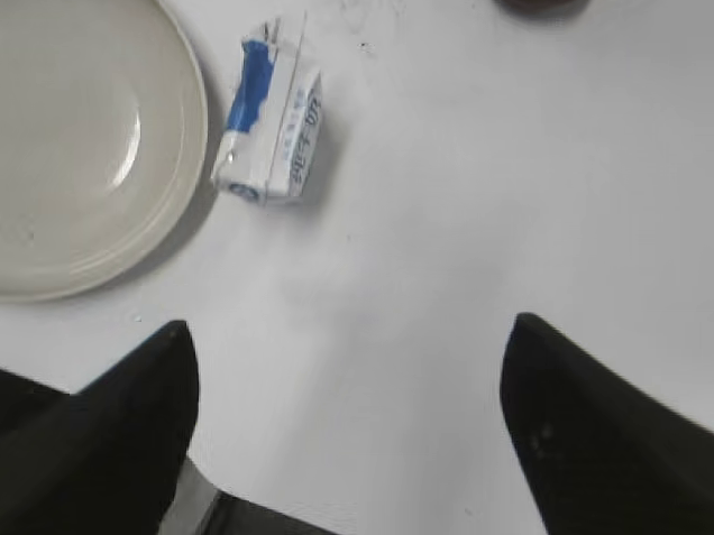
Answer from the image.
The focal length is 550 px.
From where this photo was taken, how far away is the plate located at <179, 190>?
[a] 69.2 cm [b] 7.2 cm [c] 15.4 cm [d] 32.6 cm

d

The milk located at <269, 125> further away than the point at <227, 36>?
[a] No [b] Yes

a

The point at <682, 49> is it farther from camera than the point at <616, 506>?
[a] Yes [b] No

a

